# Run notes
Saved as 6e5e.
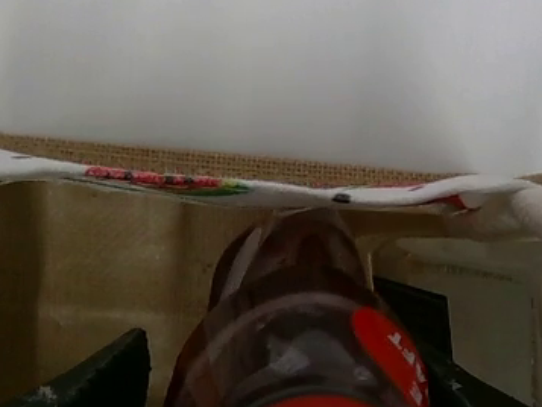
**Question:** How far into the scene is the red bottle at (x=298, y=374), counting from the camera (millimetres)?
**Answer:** around 91mm

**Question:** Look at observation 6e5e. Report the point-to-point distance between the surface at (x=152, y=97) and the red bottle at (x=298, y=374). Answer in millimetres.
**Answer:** around 186mm

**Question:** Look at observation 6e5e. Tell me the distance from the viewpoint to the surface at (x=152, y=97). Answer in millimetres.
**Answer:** around 255mm

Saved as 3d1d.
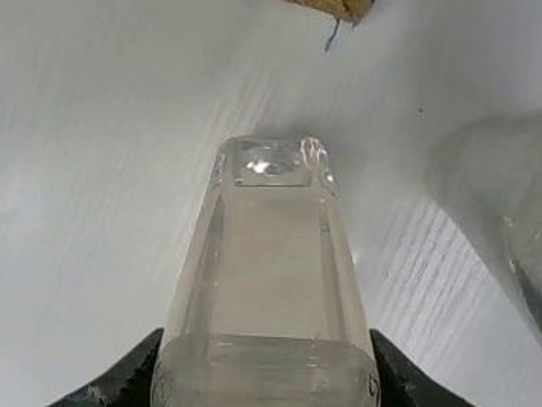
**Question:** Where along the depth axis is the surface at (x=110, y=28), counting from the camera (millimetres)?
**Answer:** around 286mm

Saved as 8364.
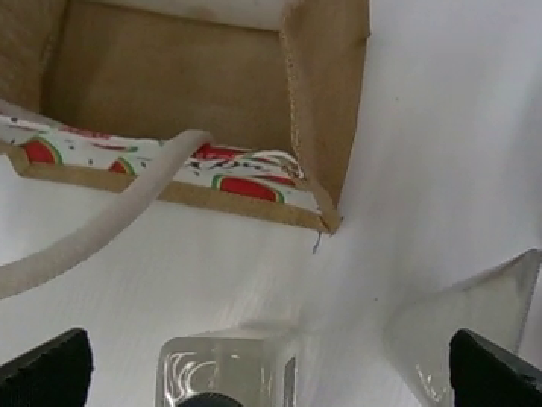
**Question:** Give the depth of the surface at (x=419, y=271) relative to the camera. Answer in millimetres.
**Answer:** around 373mm

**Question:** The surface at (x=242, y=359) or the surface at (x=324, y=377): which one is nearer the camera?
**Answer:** the surface at (x=242, y=359)

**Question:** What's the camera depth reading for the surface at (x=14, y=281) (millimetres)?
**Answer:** around 178mm

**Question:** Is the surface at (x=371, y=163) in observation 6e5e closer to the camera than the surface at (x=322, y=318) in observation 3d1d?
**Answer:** no

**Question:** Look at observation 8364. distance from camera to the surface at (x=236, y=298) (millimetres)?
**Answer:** around 382mm

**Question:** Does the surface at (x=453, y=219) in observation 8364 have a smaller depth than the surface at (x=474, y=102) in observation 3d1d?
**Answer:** no

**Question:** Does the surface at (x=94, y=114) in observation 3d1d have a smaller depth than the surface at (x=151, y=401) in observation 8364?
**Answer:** yes

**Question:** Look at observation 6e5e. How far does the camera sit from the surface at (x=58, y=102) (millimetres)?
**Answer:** around 253mm

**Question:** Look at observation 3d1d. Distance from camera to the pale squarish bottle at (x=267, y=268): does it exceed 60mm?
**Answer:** yes

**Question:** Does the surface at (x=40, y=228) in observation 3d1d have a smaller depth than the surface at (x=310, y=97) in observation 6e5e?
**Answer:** no

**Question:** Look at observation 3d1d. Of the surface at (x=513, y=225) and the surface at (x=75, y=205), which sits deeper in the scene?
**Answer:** the surface at (x=75, y=205)

